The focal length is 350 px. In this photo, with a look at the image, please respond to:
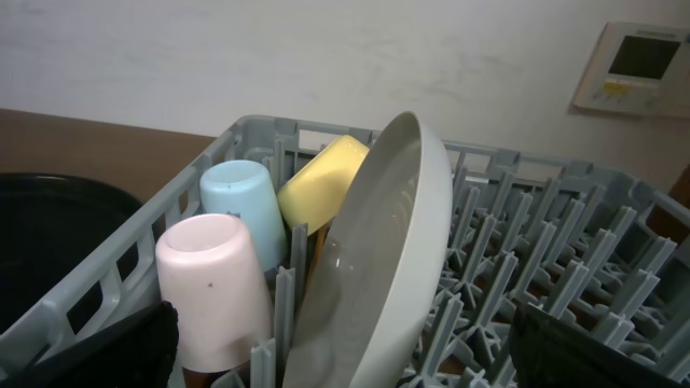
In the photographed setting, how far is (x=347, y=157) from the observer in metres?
0.323

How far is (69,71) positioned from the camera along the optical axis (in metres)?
0.598

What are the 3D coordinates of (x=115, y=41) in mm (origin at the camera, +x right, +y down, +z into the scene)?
(-371, -248, 568)

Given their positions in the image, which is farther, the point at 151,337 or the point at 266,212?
the point at 266,212

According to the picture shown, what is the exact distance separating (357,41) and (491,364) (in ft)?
1.549

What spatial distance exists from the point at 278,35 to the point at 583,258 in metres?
0.510

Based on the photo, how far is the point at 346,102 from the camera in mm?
596

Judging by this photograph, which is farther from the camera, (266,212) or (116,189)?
(116,189)

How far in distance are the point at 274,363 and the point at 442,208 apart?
0.127 m

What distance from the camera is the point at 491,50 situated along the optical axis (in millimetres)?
540

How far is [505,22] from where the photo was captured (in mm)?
518

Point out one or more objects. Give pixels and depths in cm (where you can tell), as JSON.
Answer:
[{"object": "plate", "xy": [399, 237]}, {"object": "wall panel", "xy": [637, 65], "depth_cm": 51.8}, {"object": "chopsticks", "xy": [318, 247]}]

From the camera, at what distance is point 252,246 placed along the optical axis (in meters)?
0.239

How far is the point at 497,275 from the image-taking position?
289 mm

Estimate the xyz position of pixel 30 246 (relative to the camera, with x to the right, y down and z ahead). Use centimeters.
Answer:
(-31.5, 5.4, 35.1)

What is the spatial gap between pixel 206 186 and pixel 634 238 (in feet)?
1.714

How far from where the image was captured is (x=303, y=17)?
536 millimetres

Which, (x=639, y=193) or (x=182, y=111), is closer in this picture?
(x=639, y=193)
